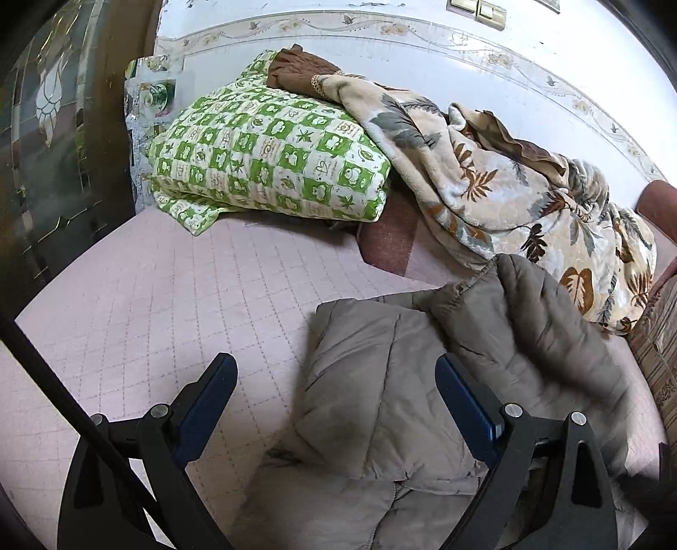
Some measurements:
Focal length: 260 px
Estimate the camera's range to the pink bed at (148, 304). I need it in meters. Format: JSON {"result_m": 0.293}
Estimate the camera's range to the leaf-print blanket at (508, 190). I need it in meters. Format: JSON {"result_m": 0.402}
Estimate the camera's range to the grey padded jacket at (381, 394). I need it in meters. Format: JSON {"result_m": 0.192}
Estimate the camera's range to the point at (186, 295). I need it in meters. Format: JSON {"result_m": 0.324}
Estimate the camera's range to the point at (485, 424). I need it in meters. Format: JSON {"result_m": 0.062}
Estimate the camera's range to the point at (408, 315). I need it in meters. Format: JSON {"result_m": 0.259}
